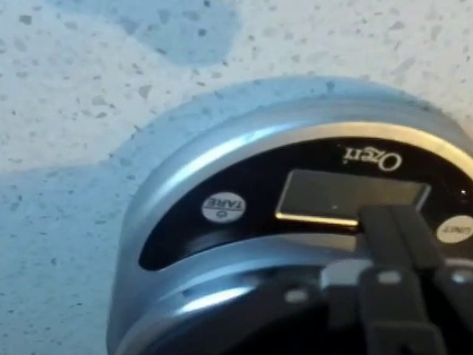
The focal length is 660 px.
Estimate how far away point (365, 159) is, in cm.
21.9
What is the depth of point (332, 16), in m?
0.203
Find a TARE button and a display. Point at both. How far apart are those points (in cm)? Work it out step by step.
TARE button: pixel (223, 206), depth ≈ 22.5 cm
Display: pixel (343, 194), depth ≈ 23.0 cm
Difference in the image plane ≈ 4.2 cm
Depth difference = 23.0 − 22.5 = 0.5 cm
Straight-line distance = √(difference in the image plane² + depth difference²) = √(4.2² + 0.5²) = 4.2 cm
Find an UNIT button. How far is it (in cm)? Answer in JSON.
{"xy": [457, 229], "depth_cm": 24.9}
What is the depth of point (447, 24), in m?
0.209
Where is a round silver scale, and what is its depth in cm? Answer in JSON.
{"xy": [330, 116], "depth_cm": 21.2}
